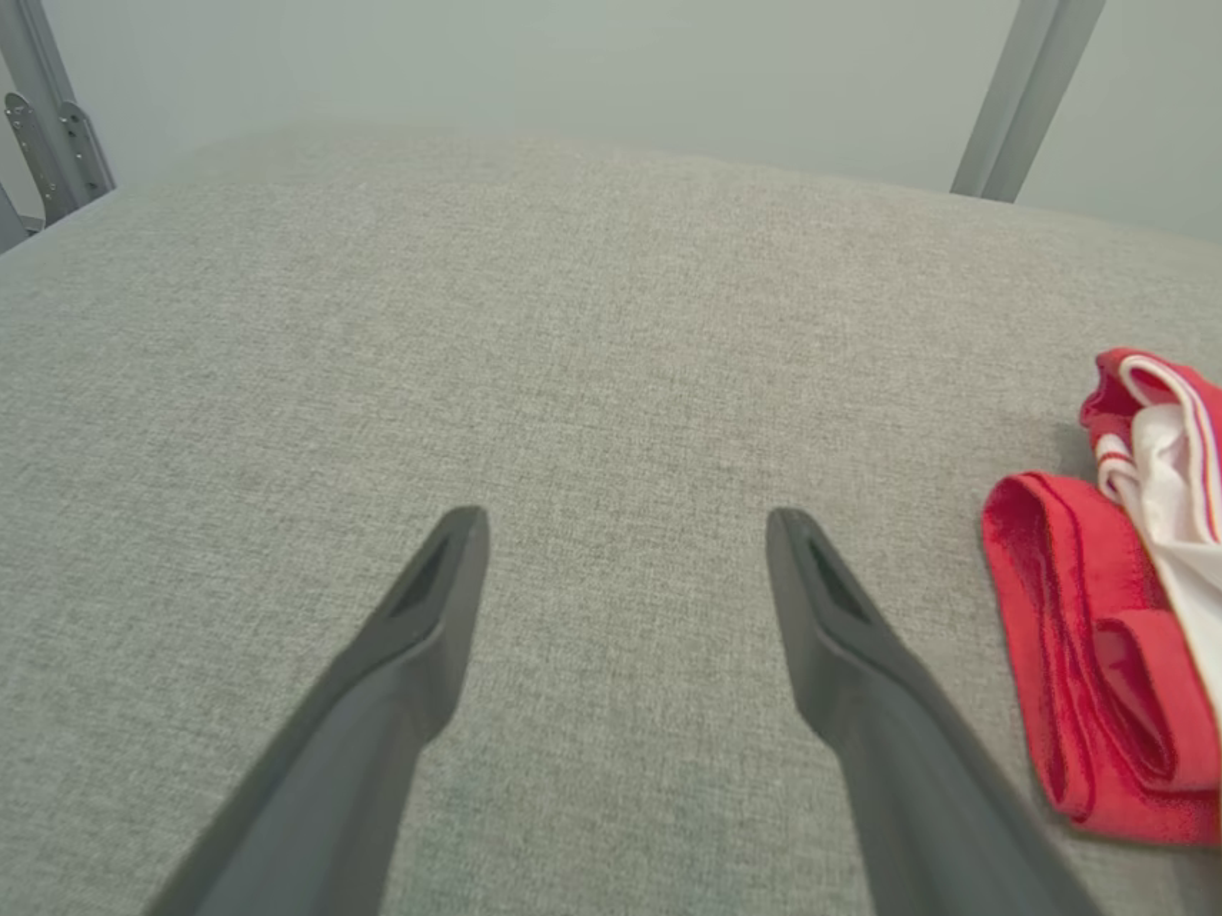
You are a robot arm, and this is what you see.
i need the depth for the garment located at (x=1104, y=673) 14.7 cm
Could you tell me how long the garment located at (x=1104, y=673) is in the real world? 8.5 cm
